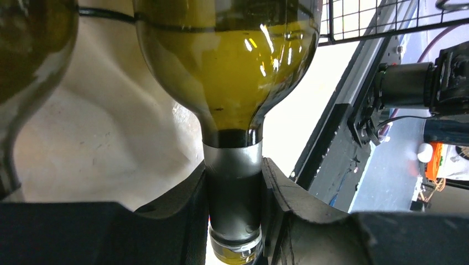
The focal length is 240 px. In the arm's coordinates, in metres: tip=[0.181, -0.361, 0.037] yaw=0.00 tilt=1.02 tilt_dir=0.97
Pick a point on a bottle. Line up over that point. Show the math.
Bottle: pixel (228, 49)
Going straight down, the gripper lands at: (215, 157)
Offset right in the picture ≈ -0.050 m (measured in the arm's xy plane; from this camera angle, the point appears right of the landing spot)
Offset up in the picture ≈ 0.052 m
Picture right, in the arm's axes = (cos(yaw), sin(yaw)) = (cos(0.00), sin(0.00)) = (1.000, 0.000)
Picture up, in the arm's axes = (-sin(yaw), cos(yaw)) = (0.000, 1.000)
Move = offset right · picture right + offset up · picture up = -0.050 · (1.000, 0.000) + 0.052 · (0.000, 1.000) = (-0.050, 0.052) m
Goal = tip + move = (0.181, -0.361) + (-0.050, 0.052) = (0.131, -0.309) m
Distance to move = √((-0.050)² + 0.052²) = 0.072 m
Lined up before moving (within 0.02 m)? 0.072 ≥ 0.02, so no
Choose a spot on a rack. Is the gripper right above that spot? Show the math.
Rack: pixel (352, 23)
Going straight down, the gripper lands at: (215, 157)
Offset right in the picture ≈ 0.203 m
Offset up in the picture ≈ 0.139 m
Picture right, in the arm's axes = (cos(yaw), sin(yaw)) = (cos(0.00), sin(0.00)) = (1.000, 0.000)
Picture up, in the arm's axes = (-sin(yaw), cos(yaw)) = (0.000, 1.000)
Move = offset right · picture right + offset up · picture up = 0.203 · (1.000, 0.000) + 0.139 · (0.000, 1.000) = (0.203, 0.139) m
Goal = tip + move = (0.181, -0.361) + (0.203, 0.139) = (0.384, -0.222) m
Distance to move = √(0.203² + 0.139²) = 0.246 m
Lined up (within 0.02 m)? 0.246 ≥ 0.02, so no
